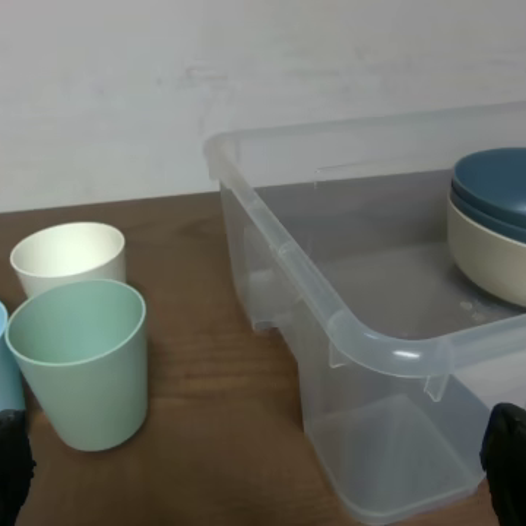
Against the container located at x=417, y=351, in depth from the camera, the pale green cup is farther.
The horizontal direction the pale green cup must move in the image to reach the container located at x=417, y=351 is right.
